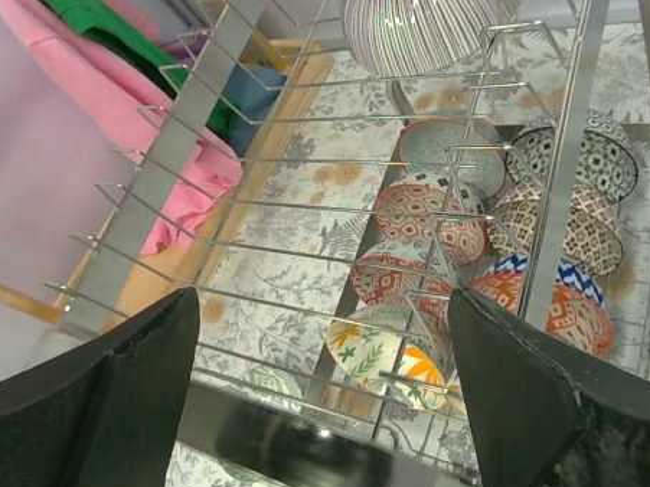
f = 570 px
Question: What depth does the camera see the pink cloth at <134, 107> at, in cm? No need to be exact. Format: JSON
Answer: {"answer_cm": 59}

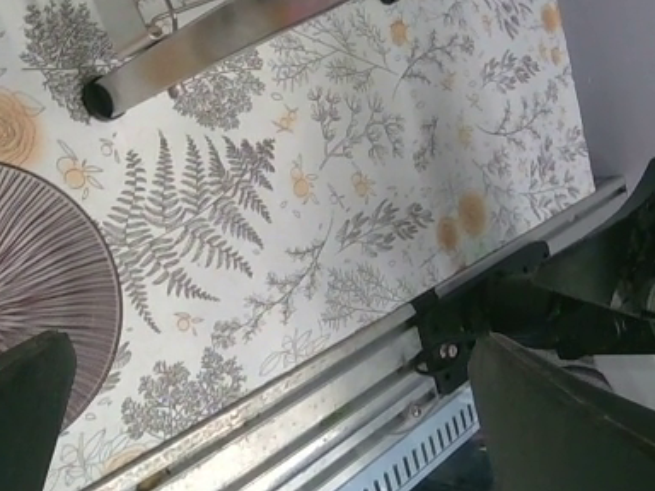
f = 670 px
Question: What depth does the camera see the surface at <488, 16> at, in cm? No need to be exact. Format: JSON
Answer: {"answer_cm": 62}

